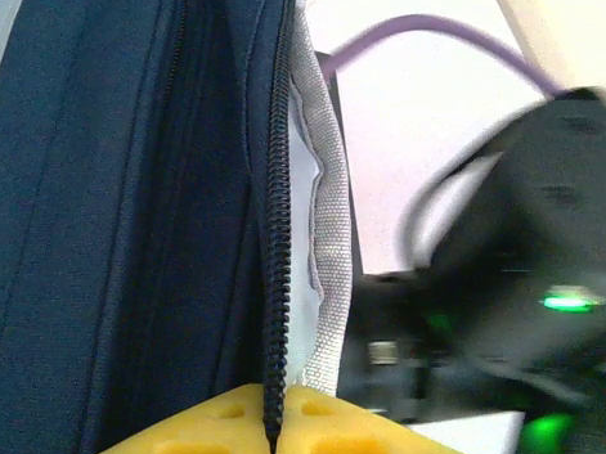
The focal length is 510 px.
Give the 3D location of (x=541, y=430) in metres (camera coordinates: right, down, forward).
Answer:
(0.077, 0.066, 0.169)

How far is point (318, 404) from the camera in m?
0.083

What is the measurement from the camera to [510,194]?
0.388ft

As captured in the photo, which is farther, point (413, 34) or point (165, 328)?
point (413, 34)

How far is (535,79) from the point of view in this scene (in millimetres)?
642

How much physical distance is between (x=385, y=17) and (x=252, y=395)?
509 millimetres

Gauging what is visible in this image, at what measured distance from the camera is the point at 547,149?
12.5 cm

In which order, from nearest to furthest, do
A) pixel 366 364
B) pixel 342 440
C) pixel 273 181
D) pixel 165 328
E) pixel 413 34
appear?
pixel 342 440 → pixel 273 181 → pixel 165 328 → pixel 366 364 → pixel 413 34

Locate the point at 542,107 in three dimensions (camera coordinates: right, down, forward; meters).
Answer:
(0.061, -0.031, 0.133)

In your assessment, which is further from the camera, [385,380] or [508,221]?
[385,380]

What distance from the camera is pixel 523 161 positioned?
0.122 meters

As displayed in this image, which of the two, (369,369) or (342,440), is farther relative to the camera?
(369,369)

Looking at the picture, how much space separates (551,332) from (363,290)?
64mm

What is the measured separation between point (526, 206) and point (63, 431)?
0.110 meters

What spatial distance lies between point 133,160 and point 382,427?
8.6cm

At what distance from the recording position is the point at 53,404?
0.103 meters

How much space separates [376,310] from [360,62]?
0.361 meters

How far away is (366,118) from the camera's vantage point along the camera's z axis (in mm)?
461

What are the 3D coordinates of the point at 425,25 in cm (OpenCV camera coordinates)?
(13.2, -22.0, 55.5)

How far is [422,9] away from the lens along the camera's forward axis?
561mm

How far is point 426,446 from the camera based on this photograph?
0.069m

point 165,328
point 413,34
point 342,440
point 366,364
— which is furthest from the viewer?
point 413,34
